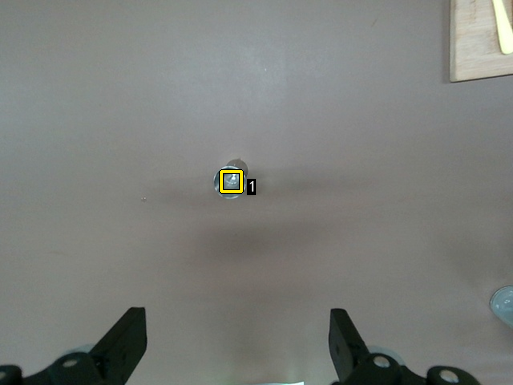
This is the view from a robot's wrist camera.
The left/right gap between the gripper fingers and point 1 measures 3.2 cm to the left.
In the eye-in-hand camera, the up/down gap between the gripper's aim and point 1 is 5.8 cm up.
